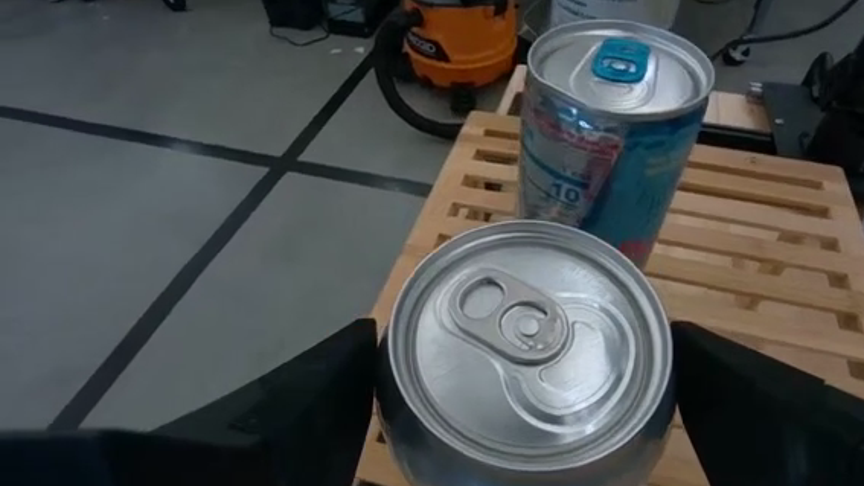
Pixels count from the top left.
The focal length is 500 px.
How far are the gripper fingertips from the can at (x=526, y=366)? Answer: 0.6 in in a straight line.
